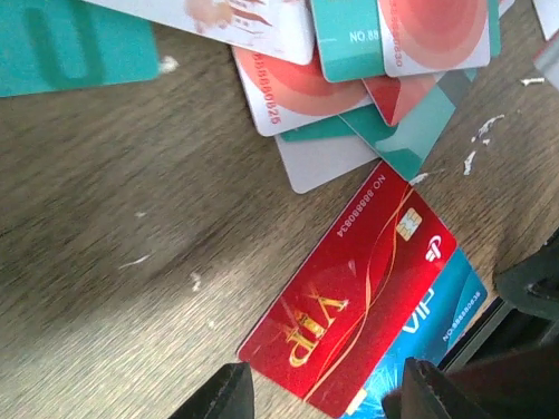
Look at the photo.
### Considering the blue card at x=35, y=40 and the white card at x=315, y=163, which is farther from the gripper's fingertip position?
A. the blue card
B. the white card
A.

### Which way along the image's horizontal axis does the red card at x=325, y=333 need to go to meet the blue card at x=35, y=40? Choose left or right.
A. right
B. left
B.

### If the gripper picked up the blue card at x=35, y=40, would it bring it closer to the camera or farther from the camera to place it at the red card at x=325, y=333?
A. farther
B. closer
A.

